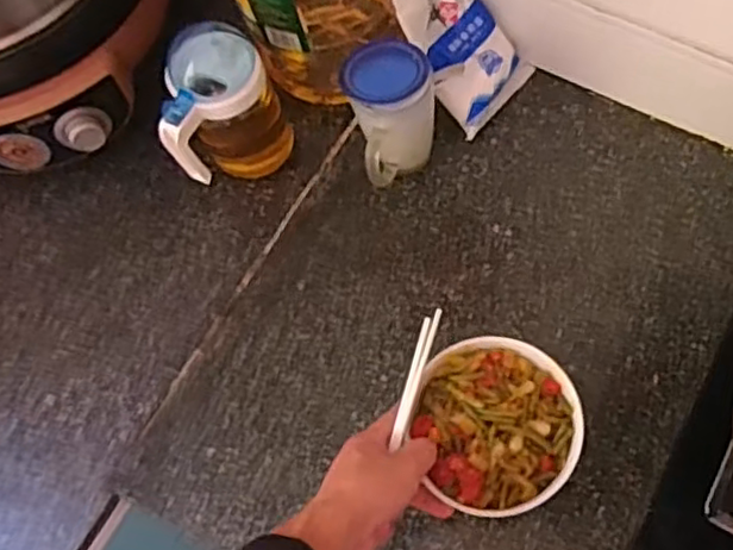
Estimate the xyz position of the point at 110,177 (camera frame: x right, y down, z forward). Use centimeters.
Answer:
(-25.7, -9.9, 85.4)

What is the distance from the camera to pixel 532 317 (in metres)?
0.713

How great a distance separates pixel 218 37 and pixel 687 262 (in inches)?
19.34

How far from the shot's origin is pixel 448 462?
60.5 centimetres

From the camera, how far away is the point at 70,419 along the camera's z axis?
748mm

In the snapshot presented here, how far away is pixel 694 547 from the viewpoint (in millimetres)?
732

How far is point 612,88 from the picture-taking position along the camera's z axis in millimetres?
795

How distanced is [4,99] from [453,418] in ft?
1.693

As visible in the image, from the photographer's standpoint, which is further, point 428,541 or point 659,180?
point 659,180

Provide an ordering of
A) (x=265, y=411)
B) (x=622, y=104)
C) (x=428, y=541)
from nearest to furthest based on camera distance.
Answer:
(x=428, y=541)
(x=265, y=411)
(x=622, y=104)

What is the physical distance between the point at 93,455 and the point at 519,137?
52.1 centimetres

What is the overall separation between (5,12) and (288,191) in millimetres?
283

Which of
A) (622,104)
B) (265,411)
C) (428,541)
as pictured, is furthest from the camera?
(622,104)

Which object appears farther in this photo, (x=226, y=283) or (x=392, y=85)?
(x=226, y=283)

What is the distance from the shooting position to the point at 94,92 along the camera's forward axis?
2.689ft

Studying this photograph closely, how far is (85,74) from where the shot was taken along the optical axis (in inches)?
30.99

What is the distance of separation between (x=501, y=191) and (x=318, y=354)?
0.828 ft

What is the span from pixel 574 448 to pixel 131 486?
0.396 m

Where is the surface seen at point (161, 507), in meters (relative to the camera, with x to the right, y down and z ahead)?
(-0.175, 0.208, 0.700)

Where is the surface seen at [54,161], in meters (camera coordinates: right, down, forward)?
(-0.305, -0.113, 0.842)

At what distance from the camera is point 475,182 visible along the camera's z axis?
786 mm

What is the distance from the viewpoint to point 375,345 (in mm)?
726

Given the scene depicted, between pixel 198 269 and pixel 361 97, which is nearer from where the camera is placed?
pixel 361 97
